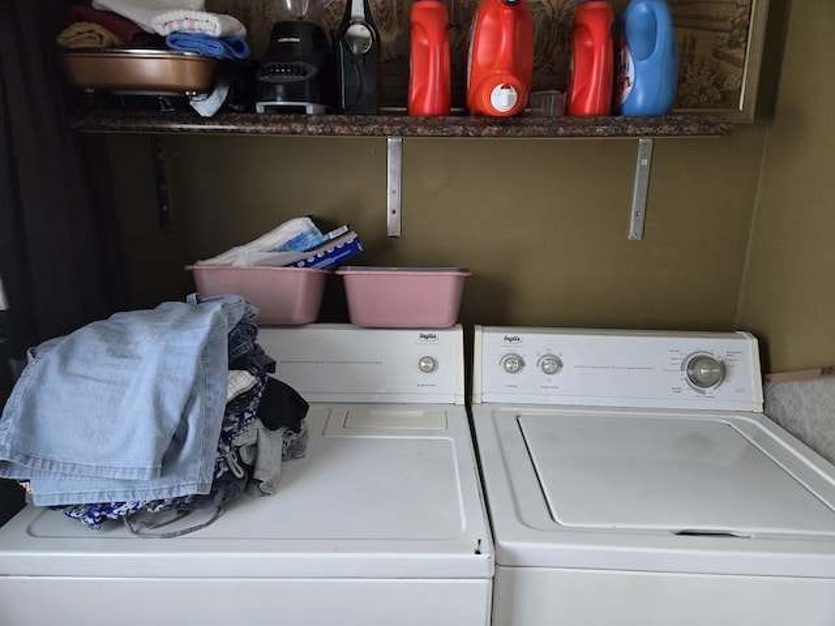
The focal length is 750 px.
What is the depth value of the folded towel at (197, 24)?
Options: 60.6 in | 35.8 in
60.6 in
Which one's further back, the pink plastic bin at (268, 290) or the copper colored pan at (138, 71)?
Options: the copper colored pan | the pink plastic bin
the pink plastic bin
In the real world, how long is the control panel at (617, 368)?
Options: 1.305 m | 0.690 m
0.690 m
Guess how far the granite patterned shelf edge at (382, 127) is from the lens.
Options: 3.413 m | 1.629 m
1.629 m
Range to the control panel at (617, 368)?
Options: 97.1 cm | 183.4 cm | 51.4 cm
183.4 cm
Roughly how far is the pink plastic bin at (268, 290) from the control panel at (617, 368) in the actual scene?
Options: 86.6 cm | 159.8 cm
86.6 cm
